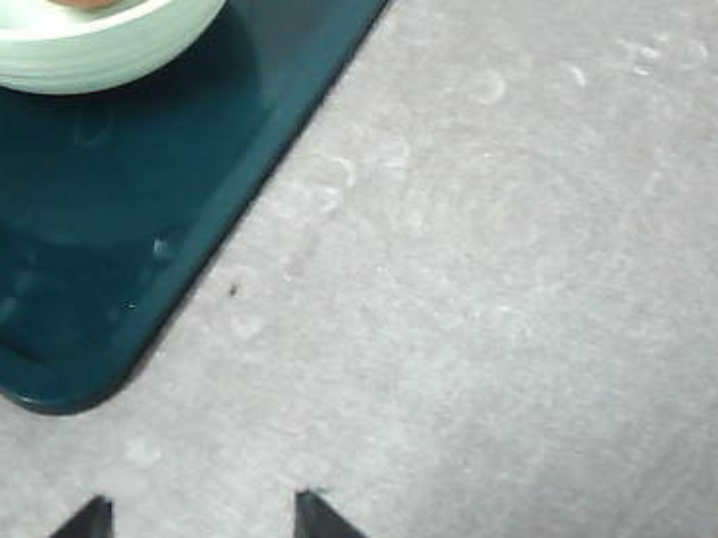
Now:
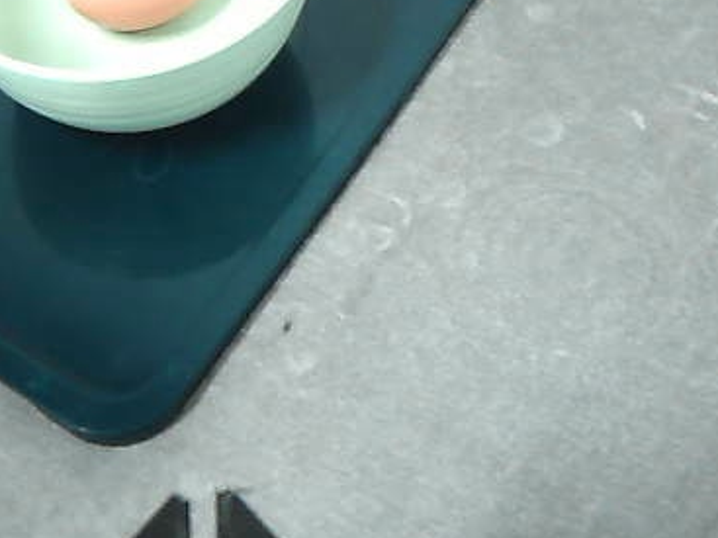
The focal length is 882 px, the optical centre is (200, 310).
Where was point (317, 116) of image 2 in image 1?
[260, 77]
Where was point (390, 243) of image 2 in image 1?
[334, 204]
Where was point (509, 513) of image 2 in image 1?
[455, 468]
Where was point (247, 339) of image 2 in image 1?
[192, 304]
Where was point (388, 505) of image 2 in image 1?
[336, 465]
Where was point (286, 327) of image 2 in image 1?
[232, 291]
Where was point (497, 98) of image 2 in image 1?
[440, 56]
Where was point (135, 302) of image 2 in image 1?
[79, 269]
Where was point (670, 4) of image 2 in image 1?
out of view
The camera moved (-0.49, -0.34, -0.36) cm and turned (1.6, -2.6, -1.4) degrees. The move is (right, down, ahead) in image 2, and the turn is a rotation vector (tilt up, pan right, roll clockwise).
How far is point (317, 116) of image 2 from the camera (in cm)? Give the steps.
In image 1: (260, 77)
Lens distortion: small
Without the rotation = (260, 77) rotated by (-1.6, 2.6, 1.4) degrees = (305, 104)
Parallax in x = 305 - 317 = -12 px
Pixels from centre = 305 - 200 = 105 px
Depth = (focal length * move right - pixels from centre * move ahead) / parallax = (882 * (-0.49) - 105 * (-0.36)) / (-12) = (-432.18 - (-37.8)) / (-12) = -394.38 / (-12) = 32.9 cm
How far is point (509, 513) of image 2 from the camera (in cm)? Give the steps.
In image 1: (455, 468)
Lens distortion: small
Without the rotation = (455, 468) rotated by (-1.6, 2.6, 1.4) degrees = (496, 503)
Parallax in x = 496 - 509 = -13 px
Pixels from centre = 496 - 200 = 296 px
Depth = (focal length * move right - pixels from centre * move ahead) / parallax = (882 * (-0.49) - 296 * (-0.36)) / (-13) = (-432.18 - (-106.56)) / (-13) = -325.62 / (-13) = 25.0 cm
